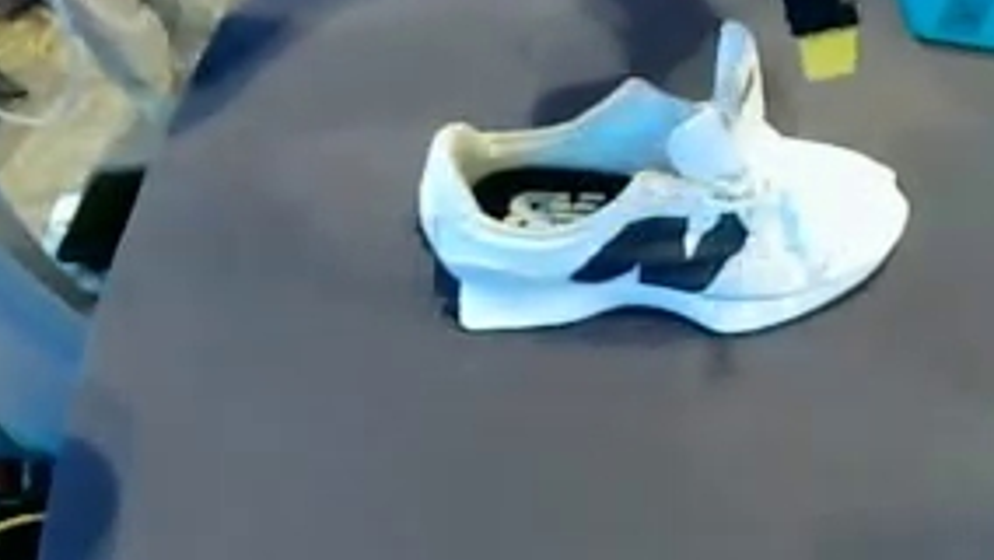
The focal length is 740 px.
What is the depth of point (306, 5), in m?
0.60
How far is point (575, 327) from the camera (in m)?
0.45
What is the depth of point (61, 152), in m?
1.63
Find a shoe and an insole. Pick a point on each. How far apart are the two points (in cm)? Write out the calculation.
Shoe: pixel (659, 201), depth ≈ 36.8 cm
Insole: pixel (537, 197), depth ≈ 42.6 cm
Offset across the image ≈ 6.7 cm
Depth offset = 42.6 − 36.8 = 5.8 cm
Distance = √(offset across the image² + depth offset²) = √(6.7² + 5.8²) = 8.9 cm
